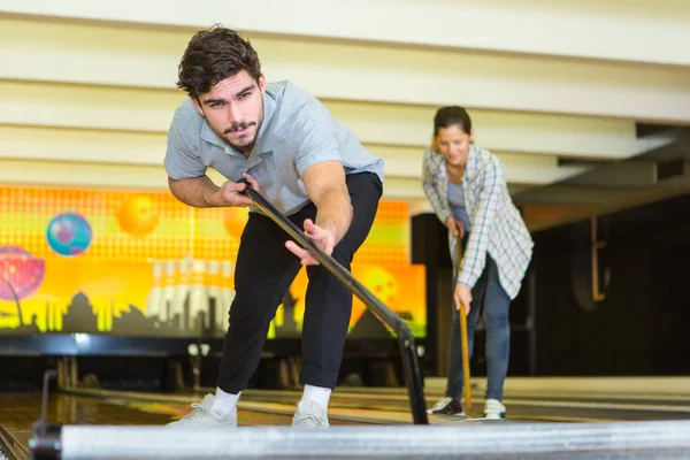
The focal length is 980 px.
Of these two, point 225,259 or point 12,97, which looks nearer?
point 12,97

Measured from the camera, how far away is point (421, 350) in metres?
10.9

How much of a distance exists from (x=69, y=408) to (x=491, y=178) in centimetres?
235

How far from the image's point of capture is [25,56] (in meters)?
6.00

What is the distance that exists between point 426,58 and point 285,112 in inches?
169

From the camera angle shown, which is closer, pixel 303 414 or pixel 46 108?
pixel 303 414

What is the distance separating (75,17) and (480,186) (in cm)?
233

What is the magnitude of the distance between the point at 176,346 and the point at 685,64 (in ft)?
19.9

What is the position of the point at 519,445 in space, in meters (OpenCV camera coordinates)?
(0.30, 0.37, 1.68)

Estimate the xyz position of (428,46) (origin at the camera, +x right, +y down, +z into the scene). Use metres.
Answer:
(0.47, -1.03, 5.53)

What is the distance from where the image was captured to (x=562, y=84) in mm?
6863

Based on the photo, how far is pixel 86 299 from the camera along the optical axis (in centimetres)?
1002

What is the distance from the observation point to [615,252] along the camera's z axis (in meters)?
8.81

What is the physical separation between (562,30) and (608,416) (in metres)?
2.54

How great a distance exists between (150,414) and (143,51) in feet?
10.0

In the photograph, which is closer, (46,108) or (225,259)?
(46,108)

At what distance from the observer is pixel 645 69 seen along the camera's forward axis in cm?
700

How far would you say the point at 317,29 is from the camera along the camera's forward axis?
528 cm

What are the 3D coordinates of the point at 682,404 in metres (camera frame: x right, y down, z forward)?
(1.65, 0.85, 4.80)

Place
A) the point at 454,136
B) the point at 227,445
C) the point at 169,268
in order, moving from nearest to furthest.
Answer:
the point at 227,445
the point at 454,136
the point at 169,268

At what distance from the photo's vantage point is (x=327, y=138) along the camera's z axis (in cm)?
234

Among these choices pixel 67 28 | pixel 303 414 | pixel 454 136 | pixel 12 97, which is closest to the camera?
pixel 303 414

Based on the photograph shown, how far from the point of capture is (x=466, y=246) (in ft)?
13.8
